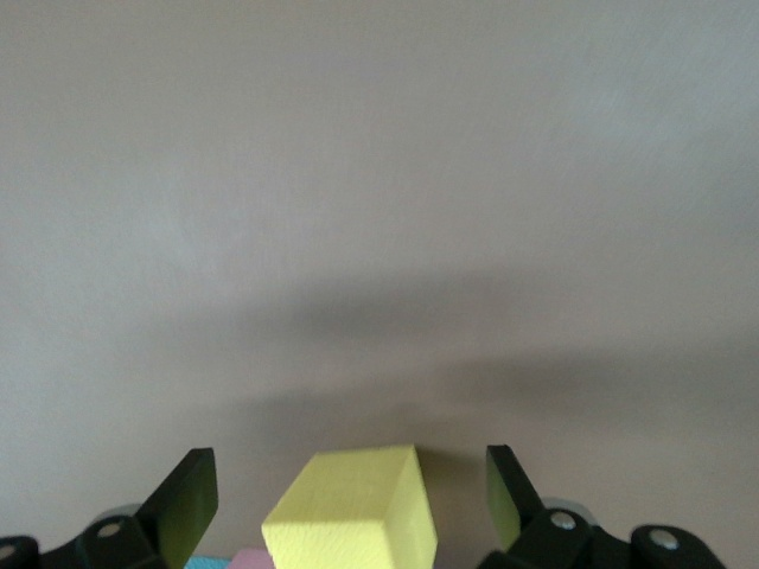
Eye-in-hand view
Specify the displacement of the fingertips to the yellow block at (356, 510), resolved along the gripper's left-right, up-down and forward-back axes.
Move 0.0 centimetres right, 3.4 centimetres down and 1.9 centimetres forward.

